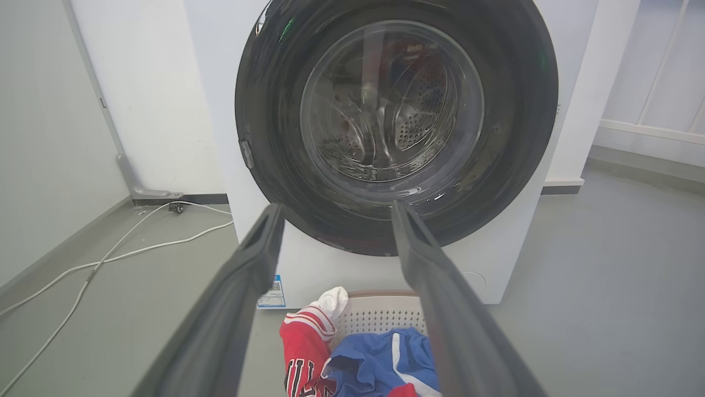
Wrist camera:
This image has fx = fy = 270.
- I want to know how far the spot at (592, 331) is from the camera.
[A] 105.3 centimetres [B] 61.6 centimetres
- B
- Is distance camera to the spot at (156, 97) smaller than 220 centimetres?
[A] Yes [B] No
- A
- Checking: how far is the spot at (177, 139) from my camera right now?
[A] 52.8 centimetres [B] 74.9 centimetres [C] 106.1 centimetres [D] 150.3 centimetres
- C
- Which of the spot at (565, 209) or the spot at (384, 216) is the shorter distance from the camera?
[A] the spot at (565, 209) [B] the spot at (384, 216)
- B
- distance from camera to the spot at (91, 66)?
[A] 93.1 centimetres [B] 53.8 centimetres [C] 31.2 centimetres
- A
